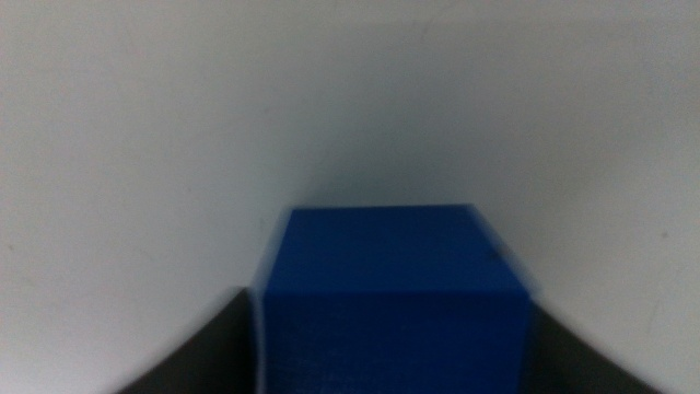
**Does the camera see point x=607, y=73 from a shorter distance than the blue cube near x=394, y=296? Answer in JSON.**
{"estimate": false}

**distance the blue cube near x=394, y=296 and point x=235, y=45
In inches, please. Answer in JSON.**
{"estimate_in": 3.0}

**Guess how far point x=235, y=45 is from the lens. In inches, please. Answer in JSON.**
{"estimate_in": 5.0}

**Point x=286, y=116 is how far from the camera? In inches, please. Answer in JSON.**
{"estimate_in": 5.2}

